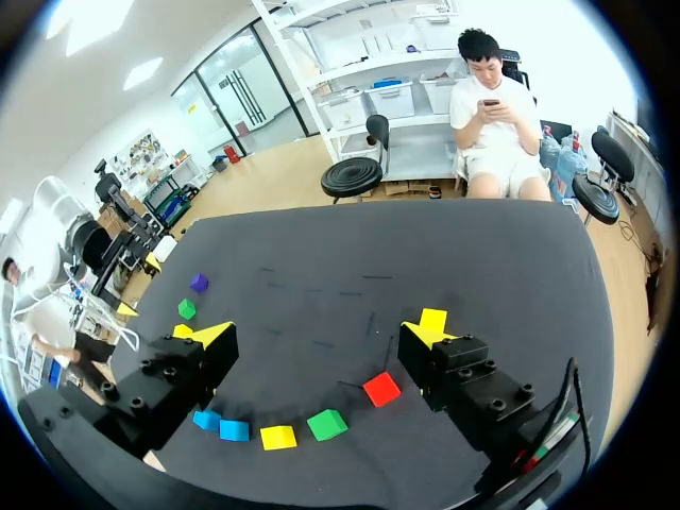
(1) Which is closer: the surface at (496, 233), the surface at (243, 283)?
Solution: The surface at (496, 233) sits closer.
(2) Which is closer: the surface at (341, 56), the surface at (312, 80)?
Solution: The surface at (312, 80) sits closer.
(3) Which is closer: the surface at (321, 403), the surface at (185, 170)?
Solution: The surface at (321, 403) sits closer.
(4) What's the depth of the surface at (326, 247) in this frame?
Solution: It's about 413 mm away.
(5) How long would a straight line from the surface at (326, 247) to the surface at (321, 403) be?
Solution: That's roughly 267 mm.
